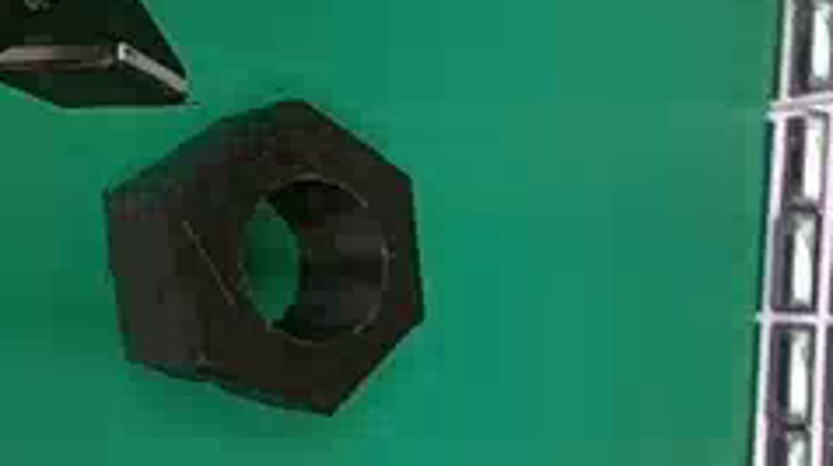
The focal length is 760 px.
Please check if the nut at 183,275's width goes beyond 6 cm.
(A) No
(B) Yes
(B)
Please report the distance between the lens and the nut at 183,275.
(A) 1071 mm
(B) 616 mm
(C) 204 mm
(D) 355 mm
(C)
